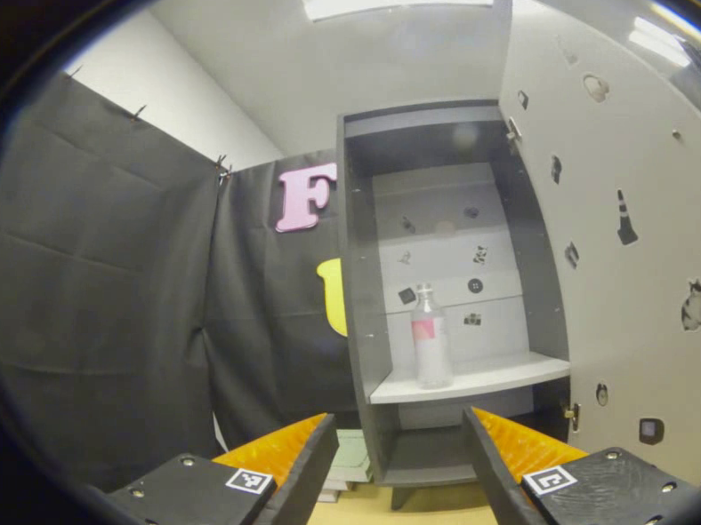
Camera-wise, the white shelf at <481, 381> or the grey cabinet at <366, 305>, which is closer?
The white shelf.
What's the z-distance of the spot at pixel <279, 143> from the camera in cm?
287.4 cm.
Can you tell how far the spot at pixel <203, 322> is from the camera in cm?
115.9 cm.
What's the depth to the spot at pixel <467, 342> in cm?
64.1 cm.
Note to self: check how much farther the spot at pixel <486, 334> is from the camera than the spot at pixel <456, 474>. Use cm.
27.8 cm.
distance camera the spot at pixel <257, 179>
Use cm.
139.6 cm.
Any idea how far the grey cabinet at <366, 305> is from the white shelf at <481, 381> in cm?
27.0 cm.
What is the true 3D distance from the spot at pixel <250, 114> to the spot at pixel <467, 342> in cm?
291.2 cm.
